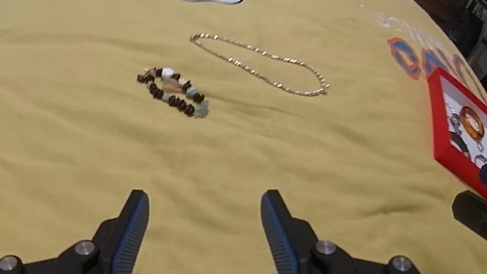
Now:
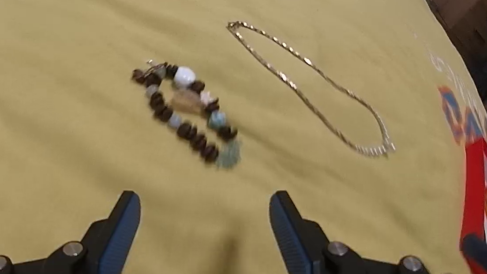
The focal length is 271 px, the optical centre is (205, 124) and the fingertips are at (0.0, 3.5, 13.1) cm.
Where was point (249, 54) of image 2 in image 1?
[206, 52]
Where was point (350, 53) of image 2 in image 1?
[287, 34]
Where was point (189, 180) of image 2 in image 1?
[180, 125]
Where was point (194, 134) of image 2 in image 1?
[178, 101]
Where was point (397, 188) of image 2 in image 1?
[340, 114]
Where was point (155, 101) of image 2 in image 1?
[152, 88]
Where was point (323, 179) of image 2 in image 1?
[270, 114]
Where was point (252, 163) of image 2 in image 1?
[218, 112]
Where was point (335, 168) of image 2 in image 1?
[278, 106]
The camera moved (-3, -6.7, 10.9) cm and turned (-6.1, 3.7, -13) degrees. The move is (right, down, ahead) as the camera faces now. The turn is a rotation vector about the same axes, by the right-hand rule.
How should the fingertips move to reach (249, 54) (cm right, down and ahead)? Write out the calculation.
In image 1: (206, 52)
Lens distortion: small
Corrected for the turn = (206, 52) rotated by (6.1, -3.7, 13) degrees = (208, 21)
Shift in x = 208 - 249 = -41 px
Pixels from centre = 208 - 205 = 3 px
Depth = (focal length * move right - pixels from centre * move ahead) / shift = (271 * (-3) - 3 * 10.9) / (-41) = (-813 - 32.7) / (-41) = -845.7 / (-41) = 20.6 cm
Right of the camera ≈ 3.5 cm
Down from the camera ≈ -5.5 cm
From the fingertips = (right, down, depth) - fingertips = (3.5, -5.5, 20.6) - (0.0, 3.5, 13.1) = (3.5, -9.0, 7.5) cm
Would the fingertips close on that exact spot? no
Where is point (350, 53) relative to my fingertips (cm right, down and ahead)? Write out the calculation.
In image 1: (287, 34)
Lens distortion: too large to triangulate
Estimated depth ≈ 25.7 cm
Right of the camera ≈ 15.8 cm
Down from the camera ≈ -7.7 cm
From the fingertips = (right, down, depth) - fingertips = (15.8, -7.7, 25.7) - (0.0, 3.5, 13.1) = (15.8, -11.2, 12.6) cm
Would the fingertips close on that exact spot? no
